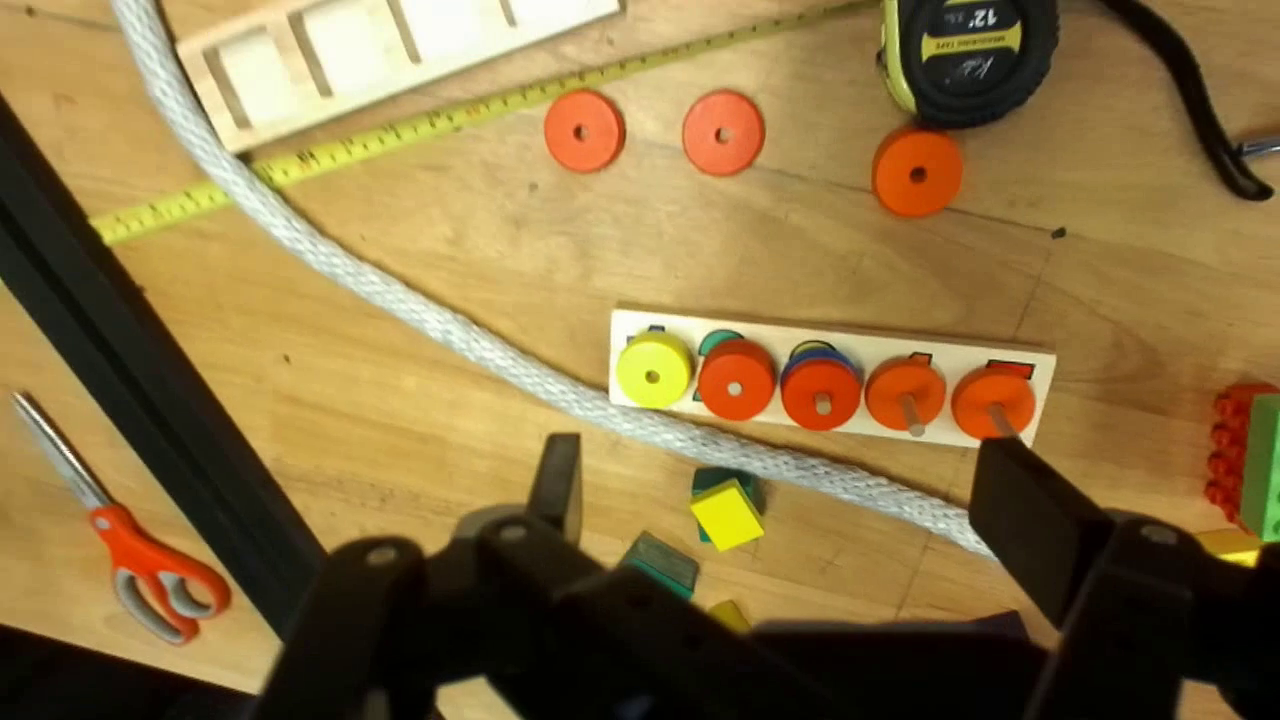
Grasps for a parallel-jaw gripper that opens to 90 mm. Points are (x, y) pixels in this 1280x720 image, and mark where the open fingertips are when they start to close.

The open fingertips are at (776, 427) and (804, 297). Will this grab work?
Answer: Yes

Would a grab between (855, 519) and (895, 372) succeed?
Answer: No

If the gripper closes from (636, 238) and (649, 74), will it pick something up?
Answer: No

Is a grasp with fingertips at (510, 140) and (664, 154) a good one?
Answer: Yes

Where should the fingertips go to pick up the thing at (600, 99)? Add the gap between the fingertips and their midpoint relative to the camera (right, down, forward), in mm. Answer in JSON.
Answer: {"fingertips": [[556, 68], [614, 188]], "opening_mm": 60, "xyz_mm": [-27, -111, 346]}

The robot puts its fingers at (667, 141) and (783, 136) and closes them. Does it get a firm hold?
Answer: Yes

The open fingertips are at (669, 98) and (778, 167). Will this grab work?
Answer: Yes

